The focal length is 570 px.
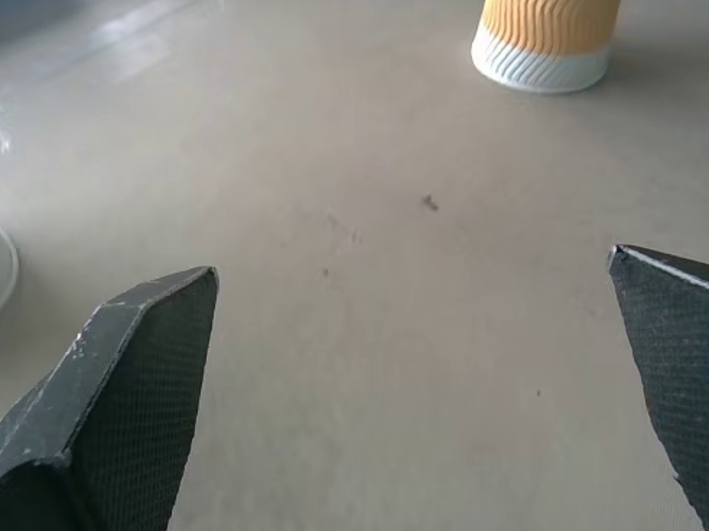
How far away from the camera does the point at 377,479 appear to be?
14.6 centimetres

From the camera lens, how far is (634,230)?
20.8 centimetres

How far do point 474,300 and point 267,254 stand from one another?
0.072 m

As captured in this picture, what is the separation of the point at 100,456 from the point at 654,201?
21.8 centimetres

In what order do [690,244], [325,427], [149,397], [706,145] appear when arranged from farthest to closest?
1. [706,145]
2. [690,244]
3. [325,427]
4. [149,397]

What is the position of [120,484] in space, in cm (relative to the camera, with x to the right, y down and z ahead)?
(-2.7, 2.5, 6.6)

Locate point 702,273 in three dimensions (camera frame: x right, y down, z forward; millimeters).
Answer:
(50, 1, 80)

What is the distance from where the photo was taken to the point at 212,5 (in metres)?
0.335

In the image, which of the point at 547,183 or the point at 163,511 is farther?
the point at 547,183

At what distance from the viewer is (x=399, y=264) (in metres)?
0.196

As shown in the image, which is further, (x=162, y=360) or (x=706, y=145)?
(x=706, y=145)

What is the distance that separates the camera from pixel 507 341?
175mm

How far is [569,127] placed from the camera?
25.1 cm

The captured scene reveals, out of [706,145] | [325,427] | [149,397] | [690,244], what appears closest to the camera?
[149,397]

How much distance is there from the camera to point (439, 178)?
0.745ft

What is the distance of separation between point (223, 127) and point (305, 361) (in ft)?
0.419

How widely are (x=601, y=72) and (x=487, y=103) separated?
0.067m

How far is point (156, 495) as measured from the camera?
0.243ft

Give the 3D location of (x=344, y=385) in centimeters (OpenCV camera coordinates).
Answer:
(-0.3, 3.5, 16.5)

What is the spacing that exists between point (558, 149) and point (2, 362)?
219mm

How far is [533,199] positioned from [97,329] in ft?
0.596

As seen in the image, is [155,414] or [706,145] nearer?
[155,414]

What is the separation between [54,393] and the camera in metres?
0.063
